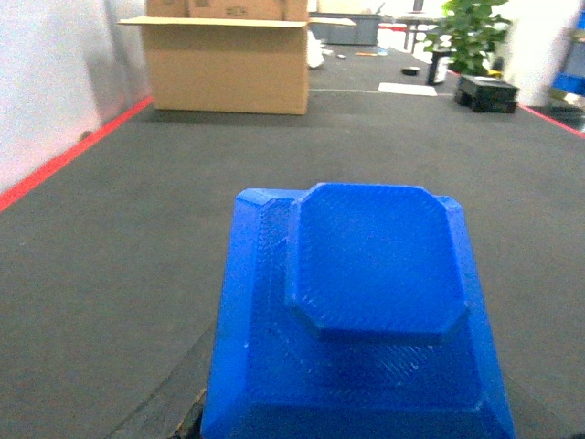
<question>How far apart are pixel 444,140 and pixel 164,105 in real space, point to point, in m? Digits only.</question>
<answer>0.809</answer>
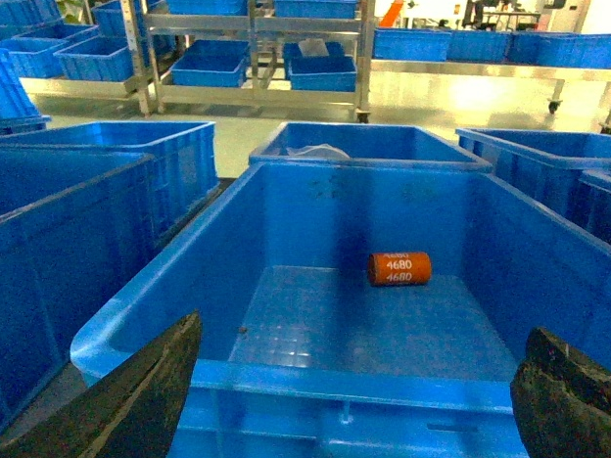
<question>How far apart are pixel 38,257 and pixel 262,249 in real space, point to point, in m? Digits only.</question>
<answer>0.271</answer>
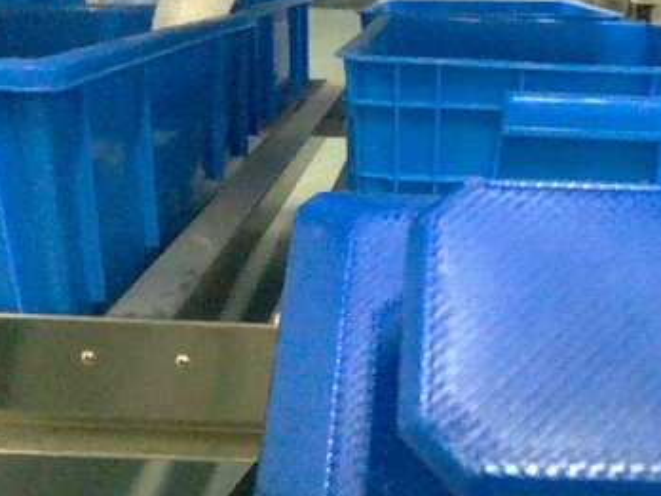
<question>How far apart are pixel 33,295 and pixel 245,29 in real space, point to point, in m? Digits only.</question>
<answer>0.441</answer>
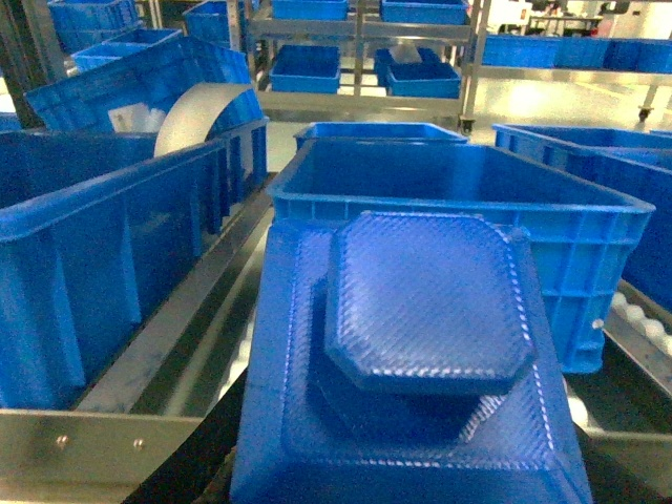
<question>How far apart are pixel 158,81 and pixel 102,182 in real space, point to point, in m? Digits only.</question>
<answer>0.447</answer>
